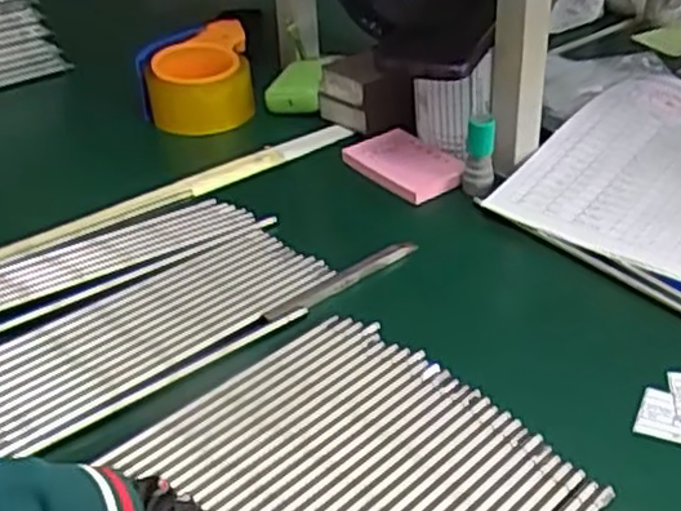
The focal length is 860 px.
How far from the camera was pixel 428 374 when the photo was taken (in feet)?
1.702

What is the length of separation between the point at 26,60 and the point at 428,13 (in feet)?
1.373

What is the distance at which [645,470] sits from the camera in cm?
45.1

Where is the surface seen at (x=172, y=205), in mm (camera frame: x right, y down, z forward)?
(-130, -38, 685)

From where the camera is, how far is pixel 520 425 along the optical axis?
473 millimetres

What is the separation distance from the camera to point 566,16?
0.970m

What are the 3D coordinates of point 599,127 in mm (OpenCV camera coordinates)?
(227, -113, 739)

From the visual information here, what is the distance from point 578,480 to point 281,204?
35.7 centimetres

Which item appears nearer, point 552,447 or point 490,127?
point 552,447

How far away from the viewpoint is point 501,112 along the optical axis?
0.691m

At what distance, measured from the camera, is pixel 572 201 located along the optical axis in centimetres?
66.2

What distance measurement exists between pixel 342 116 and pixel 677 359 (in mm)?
387

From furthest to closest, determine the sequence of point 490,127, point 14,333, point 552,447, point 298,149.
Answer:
point 298,149, point 490,127, point 14,333, point 552,447

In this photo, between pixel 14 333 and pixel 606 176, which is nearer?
pixel 14 333

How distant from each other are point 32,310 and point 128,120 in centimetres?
33.5

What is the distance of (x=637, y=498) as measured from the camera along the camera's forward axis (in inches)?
17.10

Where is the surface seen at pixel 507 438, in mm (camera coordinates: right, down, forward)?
(93, 102, 469)

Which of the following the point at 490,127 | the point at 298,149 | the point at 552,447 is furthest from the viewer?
the point at 298,149

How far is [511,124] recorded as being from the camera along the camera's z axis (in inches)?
27.17

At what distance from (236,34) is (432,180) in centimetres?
27.8

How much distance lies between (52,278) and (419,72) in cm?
30.2

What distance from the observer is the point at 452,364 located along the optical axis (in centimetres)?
51.6
